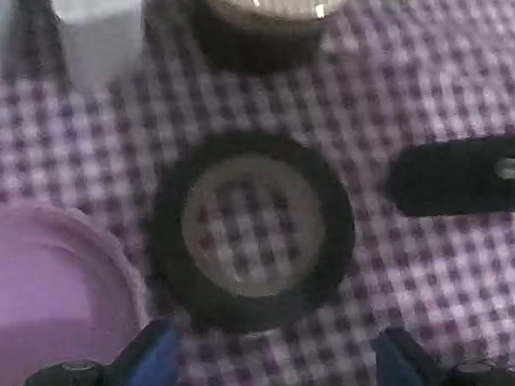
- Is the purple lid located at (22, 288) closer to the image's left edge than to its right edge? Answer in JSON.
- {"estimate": "yes"}
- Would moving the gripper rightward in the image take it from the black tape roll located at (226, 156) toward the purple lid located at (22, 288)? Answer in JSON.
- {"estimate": "no"}
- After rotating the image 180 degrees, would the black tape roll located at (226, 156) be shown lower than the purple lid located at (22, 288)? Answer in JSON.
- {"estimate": "yes"}
